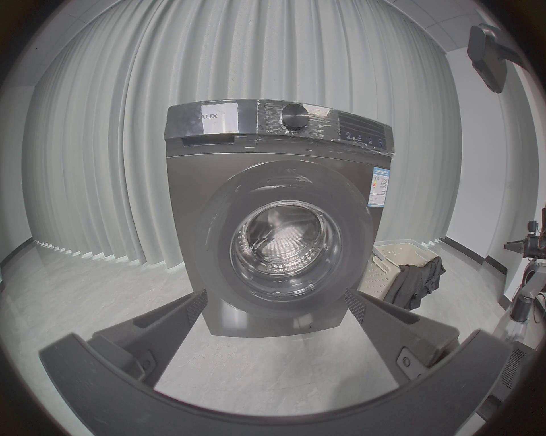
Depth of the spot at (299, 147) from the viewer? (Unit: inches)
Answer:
11.9 inches
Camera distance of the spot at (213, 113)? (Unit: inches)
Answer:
10.3 inches
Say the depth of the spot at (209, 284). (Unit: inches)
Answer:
14.7 inches
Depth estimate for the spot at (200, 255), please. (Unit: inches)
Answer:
13.3 inches
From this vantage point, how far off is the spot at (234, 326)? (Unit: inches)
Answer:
19.5 inches
